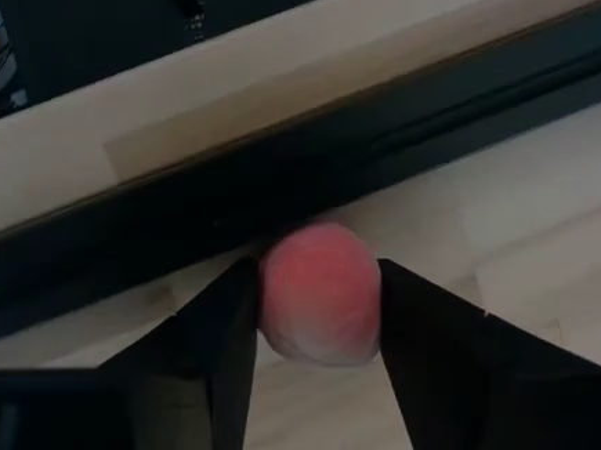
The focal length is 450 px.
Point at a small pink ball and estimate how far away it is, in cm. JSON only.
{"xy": [319, 307], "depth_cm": 8.3}
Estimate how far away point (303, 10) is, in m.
0.096
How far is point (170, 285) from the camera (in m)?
0.107
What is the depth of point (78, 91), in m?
0.093
